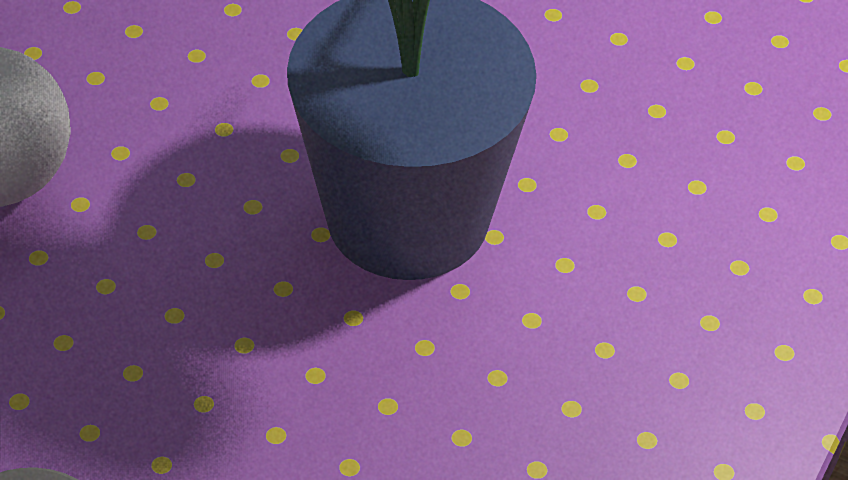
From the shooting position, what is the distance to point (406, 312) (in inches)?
37.92

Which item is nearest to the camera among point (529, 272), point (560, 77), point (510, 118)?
point (510, 118)

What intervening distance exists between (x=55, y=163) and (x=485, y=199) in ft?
0.59

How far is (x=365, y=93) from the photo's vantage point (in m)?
0.92

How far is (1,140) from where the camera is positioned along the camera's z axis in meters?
0.95

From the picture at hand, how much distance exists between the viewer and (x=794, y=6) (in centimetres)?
107.9

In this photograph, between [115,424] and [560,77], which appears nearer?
[115,424]

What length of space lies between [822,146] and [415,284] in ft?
0.63

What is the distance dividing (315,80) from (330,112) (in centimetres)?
1.8

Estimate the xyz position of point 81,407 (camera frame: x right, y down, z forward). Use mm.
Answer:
(-135, 66, 930)

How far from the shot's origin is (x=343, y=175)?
0.92 metres

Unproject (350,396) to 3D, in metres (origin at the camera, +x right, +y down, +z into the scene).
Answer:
(-0.029, 0.062, 0.936)

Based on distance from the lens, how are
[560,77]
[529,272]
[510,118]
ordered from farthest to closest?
[560,77] → [529,272] → [510,118]

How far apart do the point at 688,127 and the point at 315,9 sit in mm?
178

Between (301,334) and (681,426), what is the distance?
0.16 meters

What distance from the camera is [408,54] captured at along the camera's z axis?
3.001 feet

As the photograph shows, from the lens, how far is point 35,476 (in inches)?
31.27

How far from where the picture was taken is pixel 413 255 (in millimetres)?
956

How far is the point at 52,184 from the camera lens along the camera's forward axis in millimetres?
1002

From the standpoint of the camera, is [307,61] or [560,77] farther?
[560,77]

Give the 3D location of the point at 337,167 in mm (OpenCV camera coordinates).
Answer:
(-33, -28, 915)

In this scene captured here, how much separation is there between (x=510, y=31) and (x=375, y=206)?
89 mm
